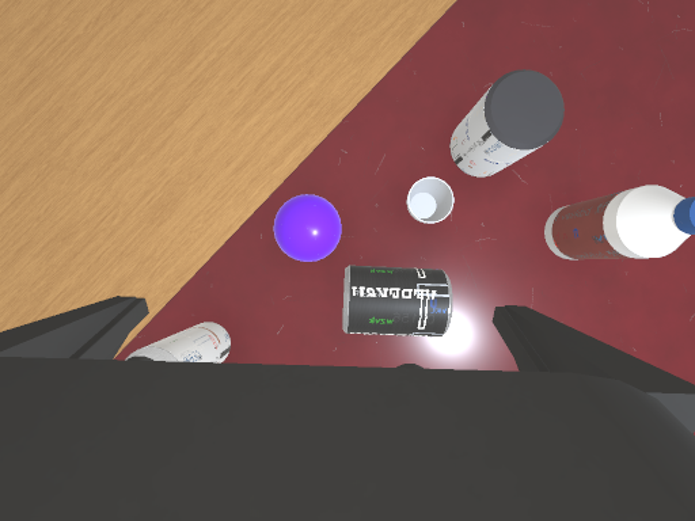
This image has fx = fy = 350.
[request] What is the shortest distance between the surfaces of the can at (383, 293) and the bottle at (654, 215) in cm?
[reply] roughly 14.1 cm
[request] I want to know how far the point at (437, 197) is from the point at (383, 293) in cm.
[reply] roughly 14.5 cm
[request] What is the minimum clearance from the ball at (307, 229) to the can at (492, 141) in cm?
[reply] roughly 15.5 cm
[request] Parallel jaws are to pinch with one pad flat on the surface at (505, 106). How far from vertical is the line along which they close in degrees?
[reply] roughly 0°
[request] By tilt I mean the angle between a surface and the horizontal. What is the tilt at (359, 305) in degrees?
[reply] roughly 5°
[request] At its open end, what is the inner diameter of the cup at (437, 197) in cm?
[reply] roughly 4.9 cm
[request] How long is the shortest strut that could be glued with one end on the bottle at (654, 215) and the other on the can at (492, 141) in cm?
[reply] roughly 8.3 cm
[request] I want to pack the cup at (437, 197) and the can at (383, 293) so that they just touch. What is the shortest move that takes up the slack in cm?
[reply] roughly 5.0 cm
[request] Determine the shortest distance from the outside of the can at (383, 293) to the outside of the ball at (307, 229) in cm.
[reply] roughly 2.4 cm
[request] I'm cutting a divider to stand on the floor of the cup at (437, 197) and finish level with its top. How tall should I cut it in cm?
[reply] roughly 3.6 cm
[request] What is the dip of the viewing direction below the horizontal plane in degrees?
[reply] roughly 89°
